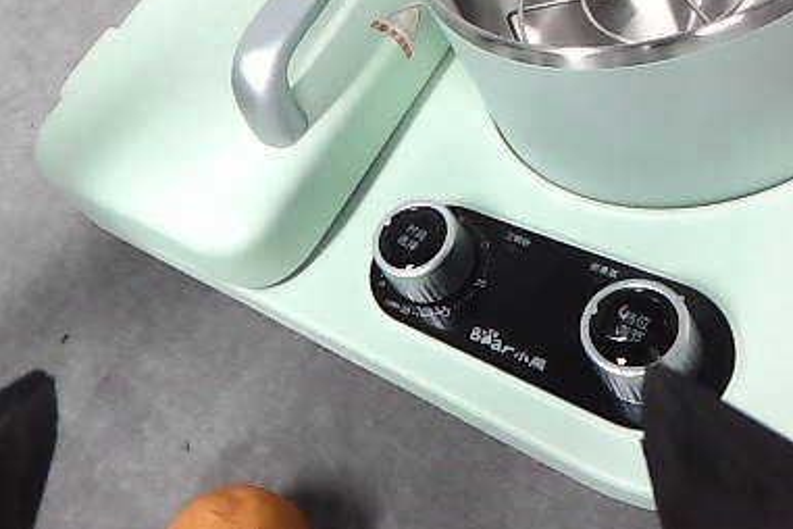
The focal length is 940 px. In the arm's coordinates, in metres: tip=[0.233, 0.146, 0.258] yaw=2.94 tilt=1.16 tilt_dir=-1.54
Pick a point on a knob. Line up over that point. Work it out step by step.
Knob: at (425, 244)
Spot straight below the gripper: below the picture
Offset right in the picture ≈ -0.046 m
Offset up in the picture ≈ 0.145 m
Picture right, in the arm's axes = (cos(yaw), sin(yaw)) = (cos(2.94), sin(2.94)) = (-0.980, 0.200)
Picture up, in the arm's axes = (-sin(yaw), cos(yaw)) = (-0.200, -0.980)
Move = offset right × picture right + offset up × picture up = -0.046 × (-0.980, 0.200) + 0.145 × (-0.200, -0.980) = (0.016, -0.151) m
New position = tip + move = (0.233, 0.146) + (0.016, -0.151) = (0.249, -0.005) m
Distance to move = √(0.016² + (-0.151)²) = 0.152 m
Lined up already (within 0.02 m)? 0.152 ≥ 0.02, so no
